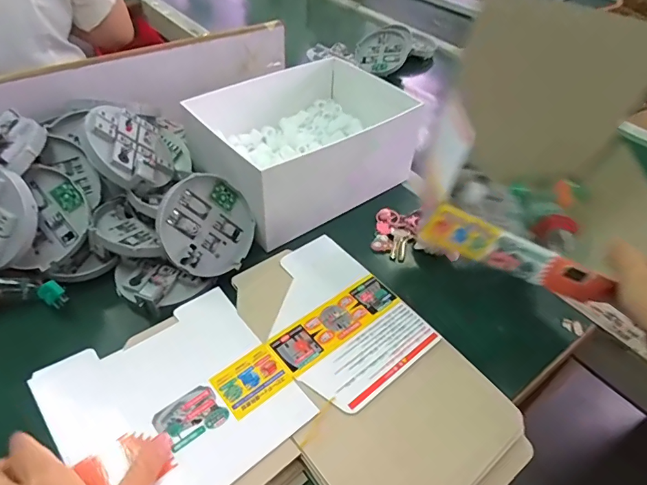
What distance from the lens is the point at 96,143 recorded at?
448 millimetres

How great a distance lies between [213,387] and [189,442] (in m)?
0.046

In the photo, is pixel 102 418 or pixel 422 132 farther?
pixel 422 132

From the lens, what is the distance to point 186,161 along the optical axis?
0.579 meters

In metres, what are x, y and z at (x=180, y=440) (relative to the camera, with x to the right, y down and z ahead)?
(-0.109, 0.151, 0.336)

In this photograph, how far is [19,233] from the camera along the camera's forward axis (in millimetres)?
419

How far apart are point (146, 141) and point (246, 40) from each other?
0.280 m

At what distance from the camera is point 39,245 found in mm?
451

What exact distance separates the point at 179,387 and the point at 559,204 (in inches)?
16.02

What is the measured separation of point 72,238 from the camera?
45.9 cm

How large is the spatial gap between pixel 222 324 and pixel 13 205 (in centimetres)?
22.6

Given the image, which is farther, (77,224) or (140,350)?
(77,224)

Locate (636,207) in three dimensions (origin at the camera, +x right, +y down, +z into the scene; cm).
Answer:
(28.3, -3.1, 39.9)

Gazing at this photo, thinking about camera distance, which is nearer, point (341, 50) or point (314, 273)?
point (314, 273)

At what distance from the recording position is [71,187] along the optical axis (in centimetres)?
46.0

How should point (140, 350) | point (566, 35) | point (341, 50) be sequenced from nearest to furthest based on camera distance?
point (140, 350) → point (566, 35) → point (341, 50)

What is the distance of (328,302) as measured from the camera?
1.439ft

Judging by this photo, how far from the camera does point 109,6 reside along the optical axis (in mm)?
873

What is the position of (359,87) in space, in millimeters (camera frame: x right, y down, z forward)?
(52, -224, 637)

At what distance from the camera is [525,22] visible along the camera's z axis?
475 mm

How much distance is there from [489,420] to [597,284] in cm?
15.5

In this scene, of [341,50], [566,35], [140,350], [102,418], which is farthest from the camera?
[341,50]

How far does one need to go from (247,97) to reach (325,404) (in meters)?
0.519
